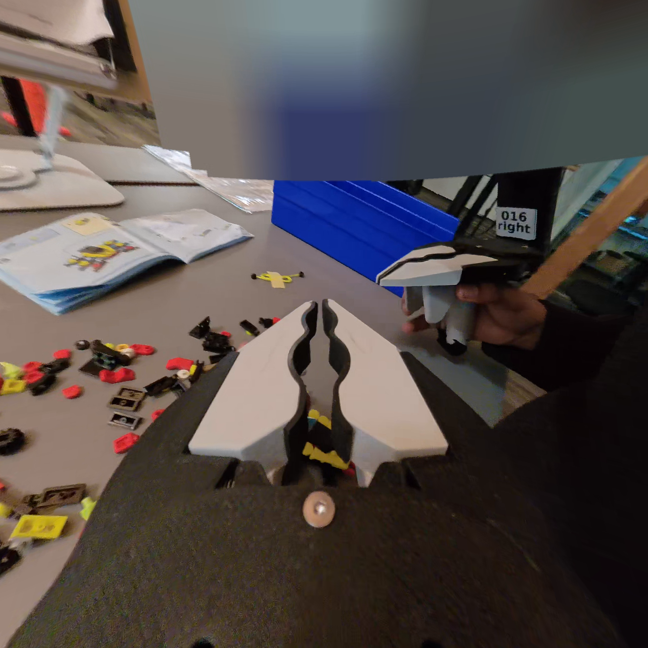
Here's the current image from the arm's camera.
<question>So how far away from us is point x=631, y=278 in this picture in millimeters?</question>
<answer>2357</answer>
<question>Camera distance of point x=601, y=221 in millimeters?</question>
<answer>1963</answer>
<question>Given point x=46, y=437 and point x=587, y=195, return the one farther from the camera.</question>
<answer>point x=587, y=195</answer>
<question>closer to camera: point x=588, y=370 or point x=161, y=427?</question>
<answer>point x=161, y=427</answer>
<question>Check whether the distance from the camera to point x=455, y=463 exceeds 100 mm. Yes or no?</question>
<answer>no</answer>
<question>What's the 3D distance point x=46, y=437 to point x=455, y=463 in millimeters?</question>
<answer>210</answer>
